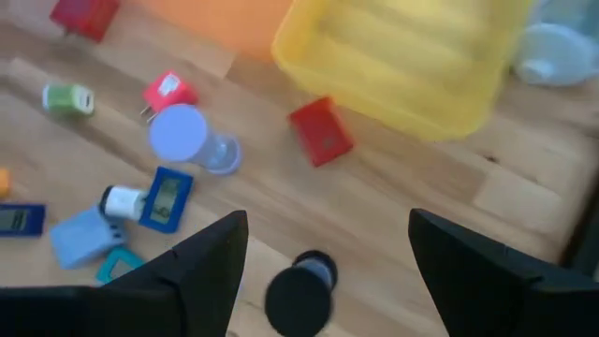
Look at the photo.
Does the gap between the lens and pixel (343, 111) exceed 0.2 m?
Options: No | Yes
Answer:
Yes
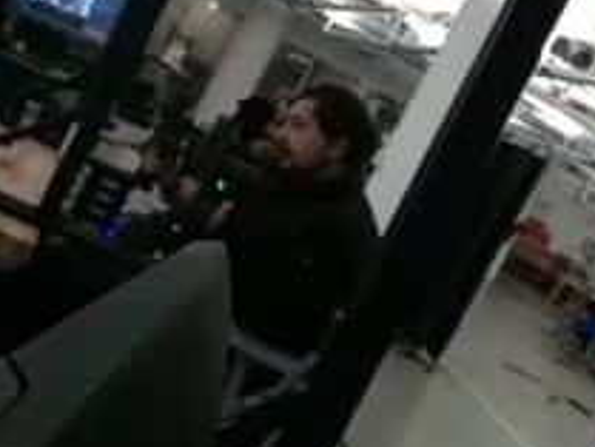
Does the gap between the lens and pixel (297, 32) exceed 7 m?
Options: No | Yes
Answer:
No
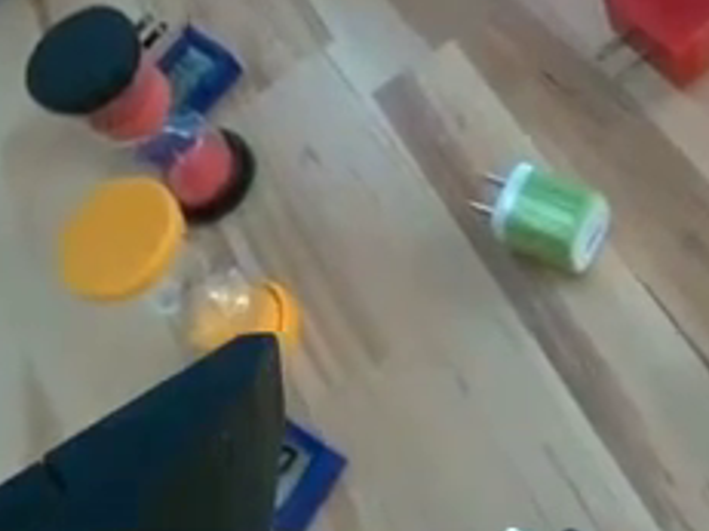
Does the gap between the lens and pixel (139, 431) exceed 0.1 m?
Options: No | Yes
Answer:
No
